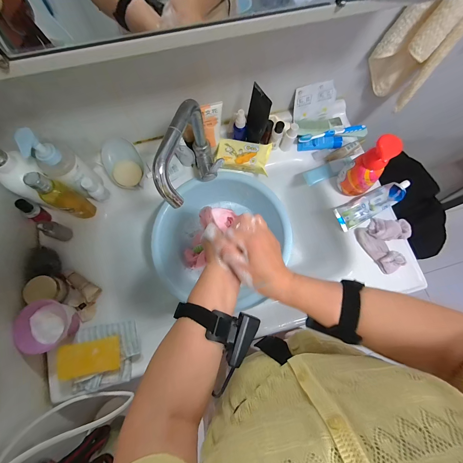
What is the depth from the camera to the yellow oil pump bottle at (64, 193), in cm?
46.7
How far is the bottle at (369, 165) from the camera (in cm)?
49.4
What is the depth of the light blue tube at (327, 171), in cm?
58.2
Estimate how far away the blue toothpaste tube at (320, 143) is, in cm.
59.1
